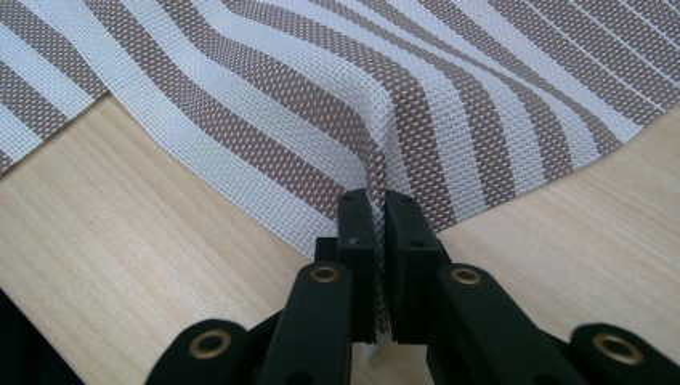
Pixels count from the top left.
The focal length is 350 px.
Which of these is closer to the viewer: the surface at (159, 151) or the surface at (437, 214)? the surface at (437, 214)
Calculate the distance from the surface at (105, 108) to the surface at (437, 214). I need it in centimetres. about 13cm
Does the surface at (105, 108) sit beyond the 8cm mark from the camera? yes
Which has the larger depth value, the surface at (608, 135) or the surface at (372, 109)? the surface at (608, 135)
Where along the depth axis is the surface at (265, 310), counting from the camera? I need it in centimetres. about 11cm
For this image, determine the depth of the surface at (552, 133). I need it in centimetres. about 10cm
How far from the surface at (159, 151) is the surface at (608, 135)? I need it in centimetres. about 15cm
